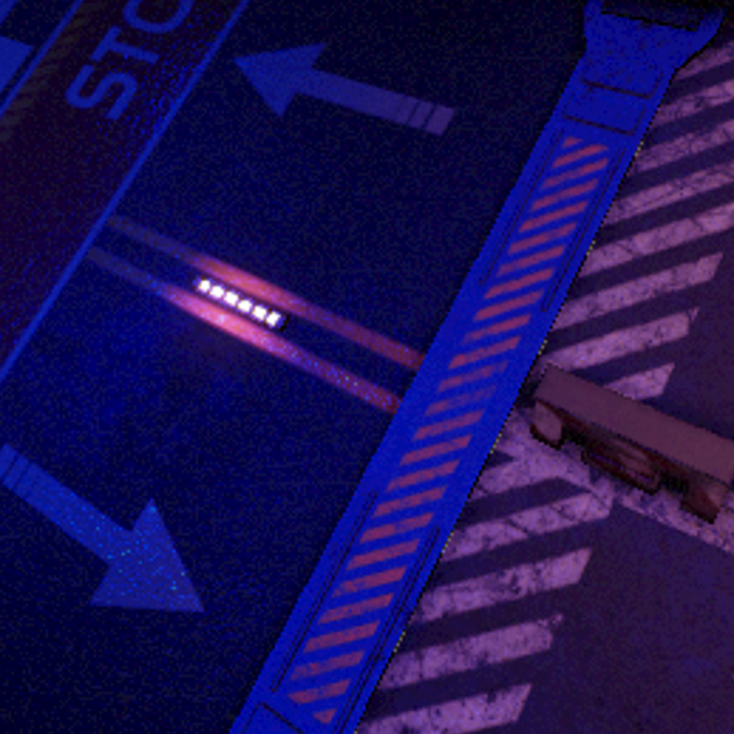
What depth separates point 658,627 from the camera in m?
8.24

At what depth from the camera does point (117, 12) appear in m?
11.7

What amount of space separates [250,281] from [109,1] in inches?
203

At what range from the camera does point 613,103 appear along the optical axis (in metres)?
9.62

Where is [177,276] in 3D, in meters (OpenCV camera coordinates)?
(-2.16, -1.03, 10.10)

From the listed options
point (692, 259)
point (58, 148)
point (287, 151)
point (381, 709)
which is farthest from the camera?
point (58, 148)

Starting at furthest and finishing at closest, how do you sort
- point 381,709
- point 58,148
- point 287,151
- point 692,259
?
point 58,148, point 287,151, point 692,259, point 381,709

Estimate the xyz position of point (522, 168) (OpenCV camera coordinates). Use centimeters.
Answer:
(155, -210, 967)

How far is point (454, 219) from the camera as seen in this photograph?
9.64 m

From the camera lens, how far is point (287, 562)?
890cm

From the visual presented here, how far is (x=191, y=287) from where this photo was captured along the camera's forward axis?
10016 mm

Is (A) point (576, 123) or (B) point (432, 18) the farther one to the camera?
(B) point (432, 18)

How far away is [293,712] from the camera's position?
332 inches

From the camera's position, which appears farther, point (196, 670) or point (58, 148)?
point (58, 148)

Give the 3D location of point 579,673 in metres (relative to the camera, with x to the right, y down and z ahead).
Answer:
(1.53, 2.27, 8.24)

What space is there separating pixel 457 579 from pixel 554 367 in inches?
79.3

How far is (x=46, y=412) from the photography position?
988 centimetres

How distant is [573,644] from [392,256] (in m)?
3.77

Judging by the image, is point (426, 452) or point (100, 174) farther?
point (100, 174)

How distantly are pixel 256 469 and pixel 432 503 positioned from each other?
1702 millimetres

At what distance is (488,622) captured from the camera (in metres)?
8.46

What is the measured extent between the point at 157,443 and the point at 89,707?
246cm

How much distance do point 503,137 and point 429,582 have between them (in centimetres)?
450
